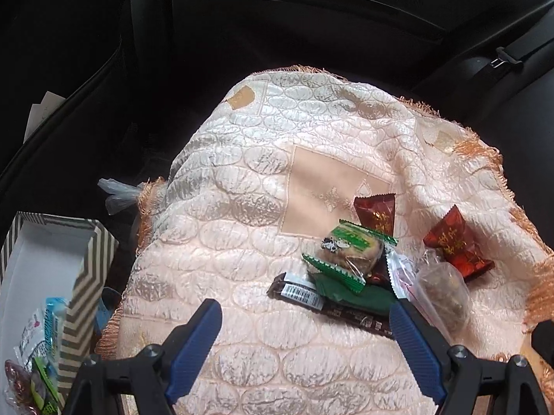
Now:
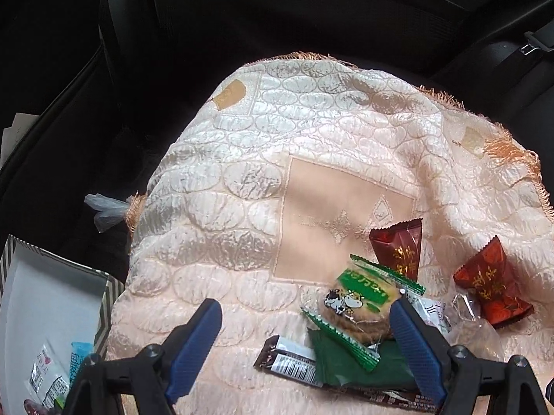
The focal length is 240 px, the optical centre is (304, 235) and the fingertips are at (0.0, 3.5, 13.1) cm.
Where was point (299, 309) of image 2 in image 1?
[300, 256]
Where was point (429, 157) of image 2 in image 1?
[402, 151]
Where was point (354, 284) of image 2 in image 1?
[343, 235]
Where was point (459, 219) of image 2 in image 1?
[425, 195]
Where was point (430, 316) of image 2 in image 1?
[404, 265]
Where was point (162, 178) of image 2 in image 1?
[190, 157]
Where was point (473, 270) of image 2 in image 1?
[438, 232]
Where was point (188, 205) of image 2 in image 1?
[215, 175]
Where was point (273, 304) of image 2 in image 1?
[280, 251]
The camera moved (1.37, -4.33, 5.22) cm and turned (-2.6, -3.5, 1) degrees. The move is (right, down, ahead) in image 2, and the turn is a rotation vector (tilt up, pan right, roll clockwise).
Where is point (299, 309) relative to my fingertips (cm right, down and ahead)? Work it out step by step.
In image 1: (300, 256)
Lens distortion: small
With the camera's turn undone = (300, 256) rotated by (2.6, 3.5, -1) degrees = (315, 245)
Shift in y = 245 - 309 = -64 px
Pixels from centre = 245 - 235 = 10 px
Depth = (focal length · move down - pixels from centre · move ahead) / shift = (240 · (-4.33) - 10 · 5.22) / (-64) = (-1039.2 - 52.2) / (-64) = -1091.4 / (-64) = 17.1 cm
Right of the camera ≈ -0.4 cm
Down from the camera ≈ 5.4 cm
From the fingertips = (right, down, depth) - fingertips = (-0.4, 5.4, 17.1) - (0.0, 3.5, 13.1) = (-0.4, 1.9, 4.0) cm
Between the fingers? no
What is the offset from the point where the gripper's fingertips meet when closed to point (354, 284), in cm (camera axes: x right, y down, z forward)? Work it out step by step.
In image 1: (343, 235)
Lens distortion: small
With the camera's turn undone = (343, 235) rotated by (2.6, 3.5, -1) degrees = (358, 223)
Shift in y = 223 - 284 = -61 px
Pixels from centre = 223 - 235 = -12 px
Depth = (focal length · move down - pixels from centre · move ahead) / shift = (240 · (-4.33) - (-12) · 5.22) / (-61) = (-1039.2 - (-62.64)) / (-61) = -976.56 / (-61) = 16.0 cm
Right of the camera = (x - centre x) · depth / focal length = (354 - 304) · 16.0 / 240 = 3.3 cm
Down from the camera = (y - centre y) · depth / focal length = (284 - 235) · 16.0 / 240 = 3.3 cm
From the fingertips = (right, down, depth) - fingertips = (3.3, 3.3, 16.0) - (0.0, 3.5, 13.1) = (3.3, -0.2, 2.9) cm
Between the fingers? no
